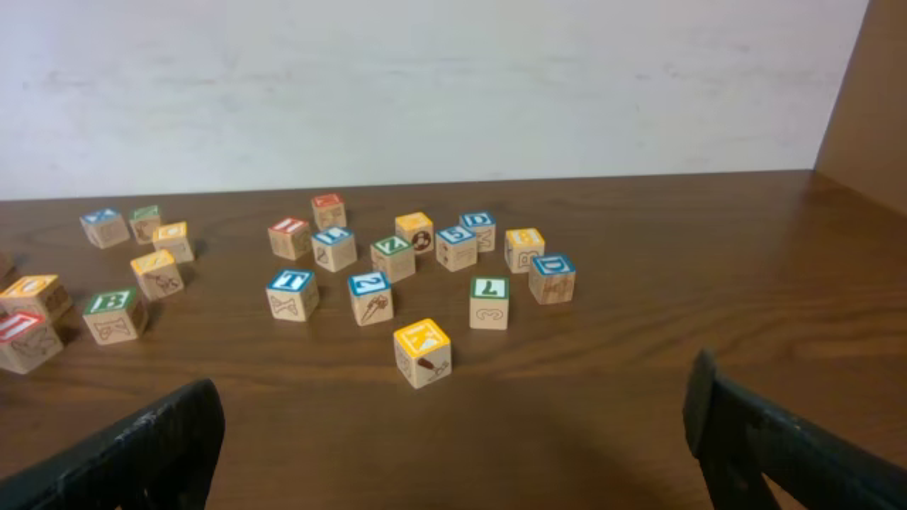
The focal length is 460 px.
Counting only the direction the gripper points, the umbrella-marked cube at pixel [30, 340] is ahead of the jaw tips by 199 mm.
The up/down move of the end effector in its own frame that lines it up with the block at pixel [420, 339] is 110 mm down.
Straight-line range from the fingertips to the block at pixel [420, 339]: 217 mm.
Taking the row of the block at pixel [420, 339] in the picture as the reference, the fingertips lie below it.
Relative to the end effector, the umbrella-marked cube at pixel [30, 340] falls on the left.
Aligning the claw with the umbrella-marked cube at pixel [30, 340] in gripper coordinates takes 304 mm left and 123 mm down.
